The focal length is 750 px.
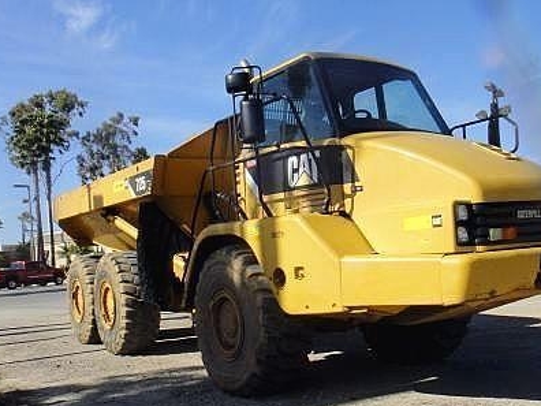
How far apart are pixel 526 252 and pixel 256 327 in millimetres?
2283

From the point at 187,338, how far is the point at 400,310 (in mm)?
6196

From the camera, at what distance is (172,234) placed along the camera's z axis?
29.9 feet

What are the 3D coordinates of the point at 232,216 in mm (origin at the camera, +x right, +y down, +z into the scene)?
(-389, 144, 7794)

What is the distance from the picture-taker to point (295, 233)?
587 centimetres

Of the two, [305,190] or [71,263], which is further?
[71,263]

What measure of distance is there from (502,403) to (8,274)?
146ft

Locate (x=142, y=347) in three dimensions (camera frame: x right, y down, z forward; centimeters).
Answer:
(-168, 191, 984)

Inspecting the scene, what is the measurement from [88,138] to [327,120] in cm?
5548

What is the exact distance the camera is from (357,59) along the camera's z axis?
22.5 feet

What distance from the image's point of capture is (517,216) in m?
5.48

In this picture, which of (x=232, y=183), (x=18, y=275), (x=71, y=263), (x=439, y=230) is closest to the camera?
(x=439, y=230)

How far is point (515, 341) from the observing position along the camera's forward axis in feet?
30.1

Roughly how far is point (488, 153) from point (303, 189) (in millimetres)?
1552

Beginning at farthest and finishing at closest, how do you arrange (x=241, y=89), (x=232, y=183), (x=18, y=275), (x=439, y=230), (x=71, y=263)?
(x=18, y=275) > (x=71, y=263) > (x=232, y=183) > (x=241, y=89) > (x=439, y=230)

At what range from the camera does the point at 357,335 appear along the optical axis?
34.3 ft

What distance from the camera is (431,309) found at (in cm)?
577

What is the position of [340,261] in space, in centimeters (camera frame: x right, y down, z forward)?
(53, 44, 556)

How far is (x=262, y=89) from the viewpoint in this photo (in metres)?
7.18

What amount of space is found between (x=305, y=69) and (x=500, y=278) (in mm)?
2640

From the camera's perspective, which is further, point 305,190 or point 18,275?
point 18,275

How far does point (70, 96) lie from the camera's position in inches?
2094

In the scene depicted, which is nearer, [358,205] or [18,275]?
[358,205]
